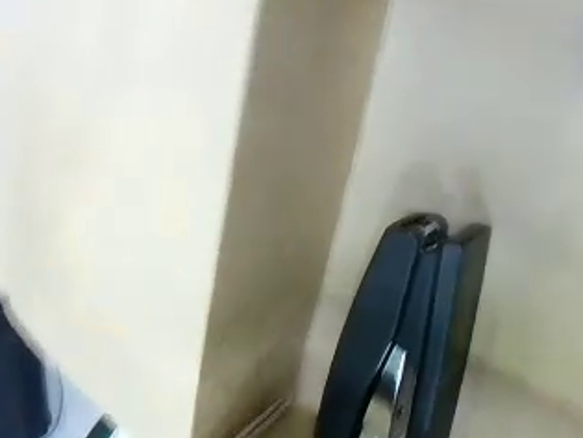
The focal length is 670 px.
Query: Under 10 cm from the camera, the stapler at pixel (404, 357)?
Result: No.
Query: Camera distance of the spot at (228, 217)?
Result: About 21.3 cm.
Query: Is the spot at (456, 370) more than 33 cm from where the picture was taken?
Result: No.
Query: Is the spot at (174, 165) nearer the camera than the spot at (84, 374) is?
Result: Yes.
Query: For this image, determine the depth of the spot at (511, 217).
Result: About 24.3 cm.
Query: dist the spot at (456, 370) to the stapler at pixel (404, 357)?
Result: About 2.2 cm.
